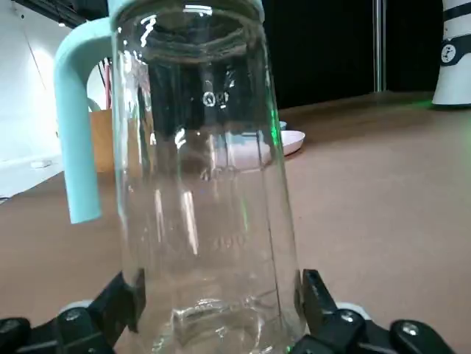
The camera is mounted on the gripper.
The side handle near <74, 125> is located 11.4 cm from the end effector's fingertips.
